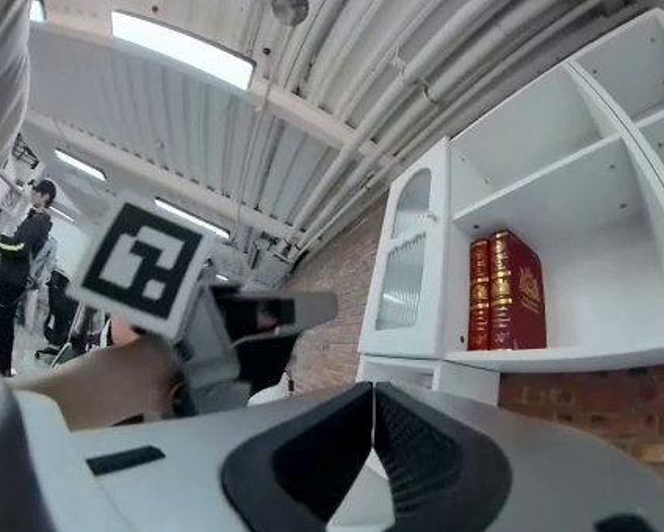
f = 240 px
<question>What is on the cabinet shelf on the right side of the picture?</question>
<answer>Red books with gold decoration</answer>
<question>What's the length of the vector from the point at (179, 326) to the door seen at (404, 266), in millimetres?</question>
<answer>578 mm.</answer>
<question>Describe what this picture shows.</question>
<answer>A gripper's black fingers point toward a white wall cabinet with an open glass-paned door and dark red books inside, in a room with exposed ceiling pipes, while another gripper-like device with a black-and-white marker is held at the left.</answer>
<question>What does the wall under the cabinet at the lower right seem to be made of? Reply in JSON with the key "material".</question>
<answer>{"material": "brick"}</answer>
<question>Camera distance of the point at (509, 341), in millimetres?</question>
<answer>332 mm.</answer>
